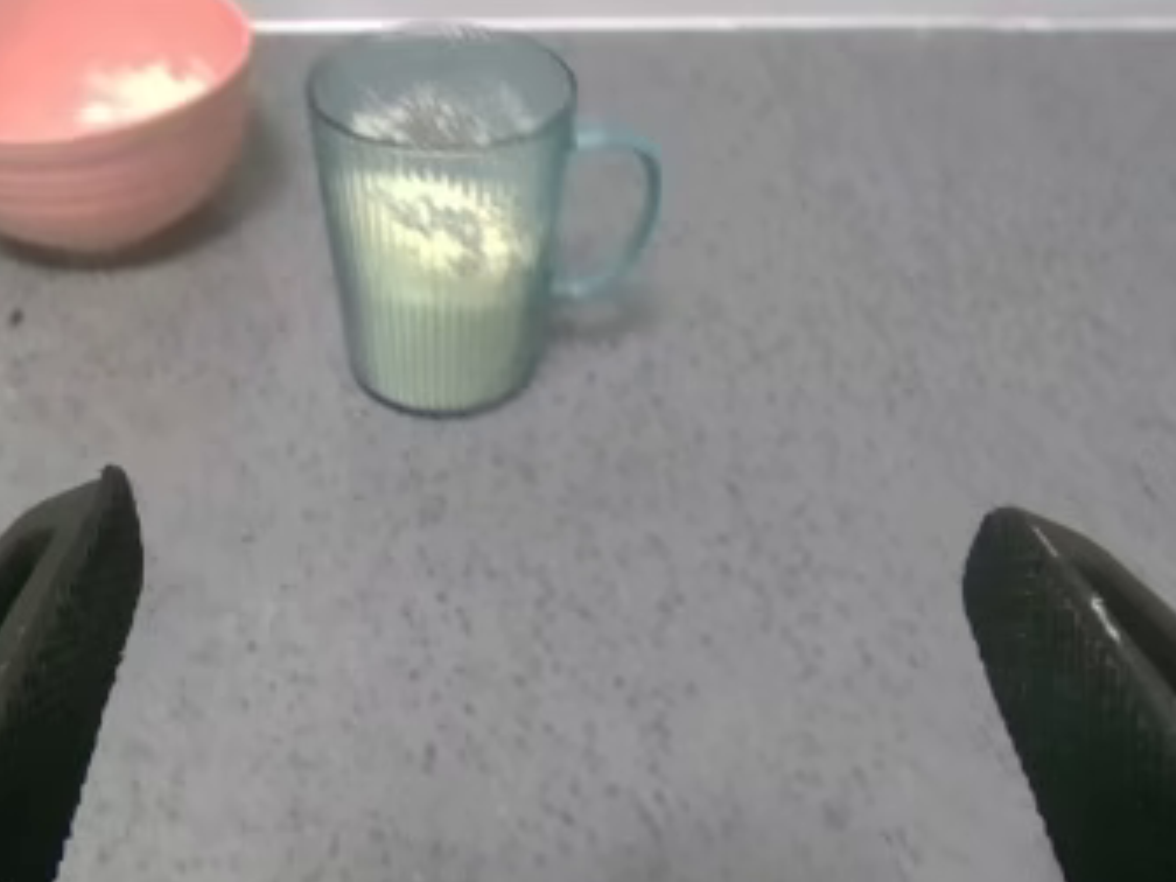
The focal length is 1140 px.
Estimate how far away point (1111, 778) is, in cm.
9.2
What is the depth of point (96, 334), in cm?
44.3
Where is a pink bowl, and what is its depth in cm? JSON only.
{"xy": [64, 99], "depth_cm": 50.7}
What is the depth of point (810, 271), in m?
0.473
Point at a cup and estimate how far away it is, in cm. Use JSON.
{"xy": [446, 211], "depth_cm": 34.8}
